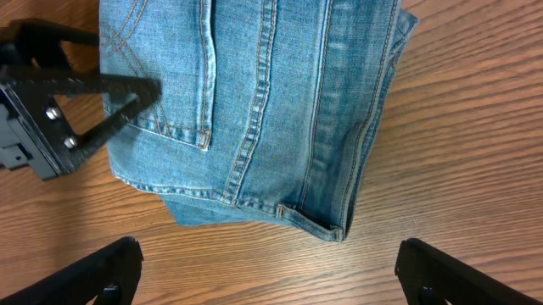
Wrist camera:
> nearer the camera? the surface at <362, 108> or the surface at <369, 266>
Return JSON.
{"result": "surface at <362, 108>"}
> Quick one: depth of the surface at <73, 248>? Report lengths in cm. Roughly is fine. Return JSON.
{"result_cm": 37}
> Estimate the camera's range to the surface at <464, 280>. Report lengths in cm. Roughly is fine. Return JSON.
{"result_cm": 6}
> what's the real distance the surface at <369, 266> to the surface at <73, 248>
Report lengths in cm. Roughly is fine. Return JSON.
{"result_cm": 37}
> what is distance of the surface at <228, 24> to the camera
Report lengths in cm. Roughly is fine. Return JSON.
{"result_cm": 19}
